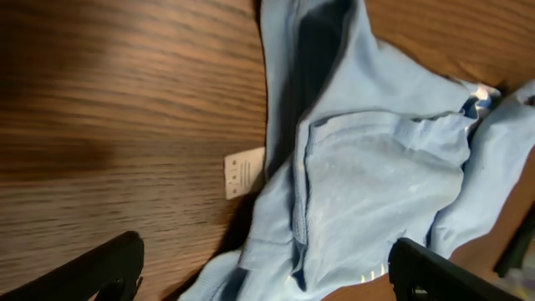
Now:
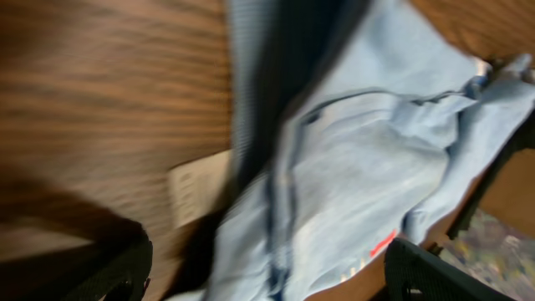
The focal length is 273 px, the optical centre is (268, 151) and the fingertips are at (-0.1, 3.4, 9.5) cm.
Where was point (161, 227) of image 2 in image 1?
[216, 198]
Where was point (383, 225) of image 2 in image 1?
[395, 227]
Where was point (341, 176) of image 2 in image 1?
[346, 171]
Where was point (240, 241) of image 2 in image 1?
[270, 214]
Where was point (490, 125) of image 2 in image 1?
[503, 145]
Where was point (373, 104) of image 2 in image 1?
[374, 120]
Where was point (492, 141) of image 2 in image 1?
[509, 160]
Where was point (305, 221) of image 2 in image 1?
[318, 203]
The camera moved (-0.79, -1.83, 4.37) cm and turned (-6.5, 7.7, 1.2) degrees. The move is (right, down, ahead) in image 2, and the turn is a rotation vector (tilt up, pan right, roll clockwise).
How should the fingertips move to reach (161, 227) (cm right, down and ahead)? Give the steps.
In image 1: (216, 198)
Lens distortion: small
Without the rotation = (216, 198) rotated by (6.5, -7.7, -1.2) degrees = (178, 169)
Shift in y = 169 − 227 = -58 px
Pixels from centre = 169 − 151 = 18 px
Depth = (focal length × move down − pixels from centre × move ahead) / shift = (273 × (-1.83) − 18 × 4.37) / (-58) = (-499.59 − 78.66) / (-58) = -578.25 / (-58) = 10.0 cm
Right of the camera = (x − centre x) × depth / focal length = (161 − 268) × 10.0 / 273 = -3.9 cm
Down from the camera = (y − centre y) × depth / focal length = (227 − 151) × 10.0 / 273 = 2.8 cm
Offset = (right, down, depth) − fingertips = (-3.9, 2.8, 10.0) − (-0.1, 3.4, 9.5) = (-3.8, -0.6, 0.5) cm
If I closed now, would that point be between the fingertips? maybe
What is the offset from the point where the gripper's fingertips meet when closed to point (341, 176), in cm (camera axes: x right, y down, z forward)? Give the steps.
In image 1: (346, 171)
Lens distortion: small
Without the rotation = (346, 171) rotated by (6.5, -7.7, -1.2) degrees = (308, 139)
Shift in y = 139 − 176 = -37 px
Pixels from centre = 139 − 151 = -12 px
Depth = (focal length × move down − pixels from centre × move ahead) / shift = (273 × (-1.83) − (-12) × 4.37) / (-37) = (-499.59 − (-52.44)) / (-37) = -447.15 / (-37) = 12.1 cm
Right of the camera = (x − centre x) × depth / focal length = (341 − 268) × 12.1 / 273 = 3.2 cm
Down from the camera = (y − centre y) × depth / focal length = (176 − 151) × 12.1 / 273 = 1.1 cm
Offset = (right, down, depth) − fingertips = (3.2, 1.1, 12.1) − (-0.1, 3.4, 9.5) = (3.3, -2.3, 2.6) cm
If I closed now, would that point be between the fingertips? no
